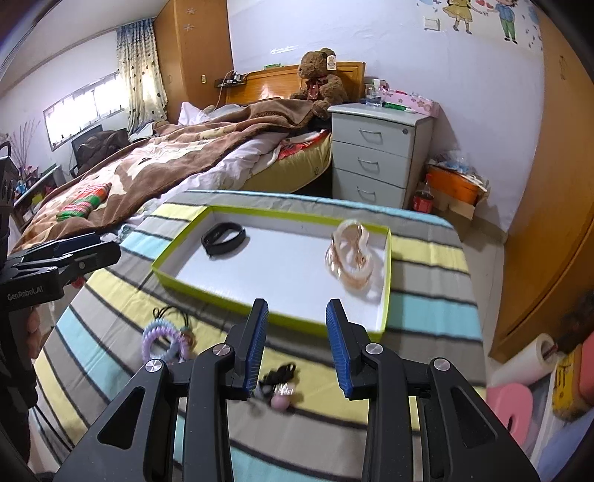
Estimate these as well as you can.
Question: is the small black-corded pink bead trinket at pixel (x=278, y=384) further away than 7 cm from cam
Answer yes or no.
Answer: Yes.

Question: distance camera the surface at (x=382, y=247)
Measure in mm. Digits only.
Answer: 292

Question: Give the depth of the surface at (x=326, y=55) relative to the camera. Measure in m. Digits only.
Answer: 0.871

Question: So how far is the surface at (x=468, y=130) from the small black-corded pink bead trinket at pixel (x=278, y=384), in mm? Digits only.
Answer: 1368

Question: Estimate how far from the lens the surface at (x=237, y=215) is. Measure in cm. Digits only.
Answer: 34.7

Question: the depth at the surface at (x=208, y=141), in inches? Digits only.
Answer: 41.7

